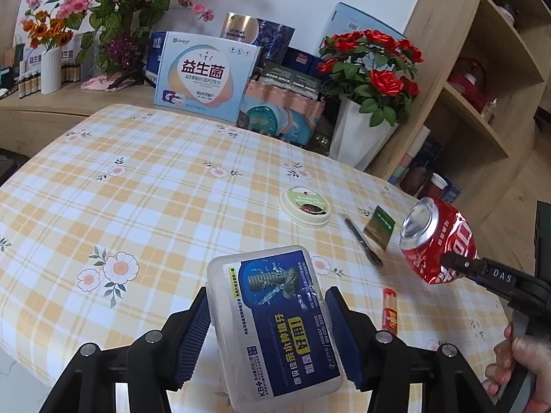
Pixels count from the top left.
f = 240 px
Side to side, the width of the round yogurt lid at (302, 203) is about eight centimetres.
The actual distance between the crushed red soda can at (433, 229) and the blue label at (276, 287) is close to twenty centimetres.
